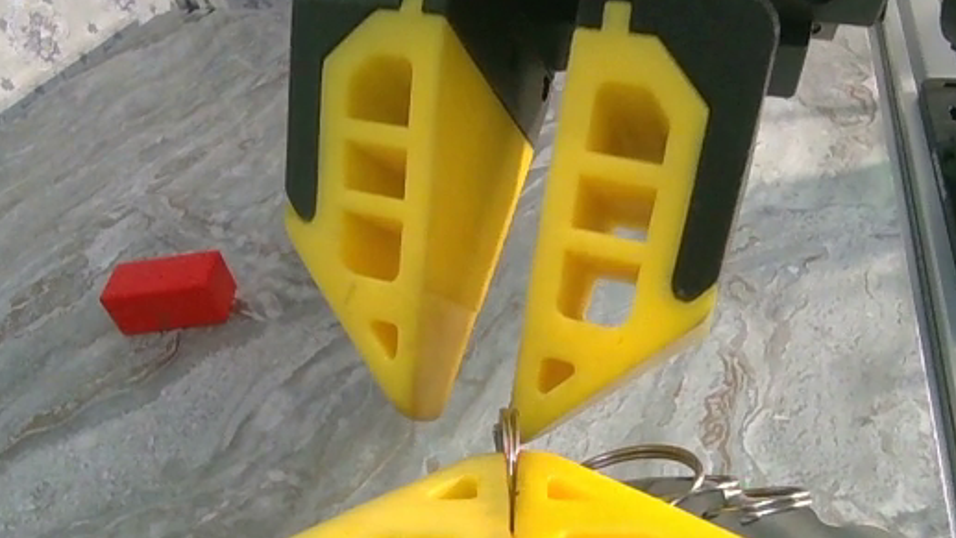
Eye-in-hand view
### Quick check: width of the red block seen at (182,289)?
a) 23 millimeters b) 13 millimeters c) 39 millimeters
c)

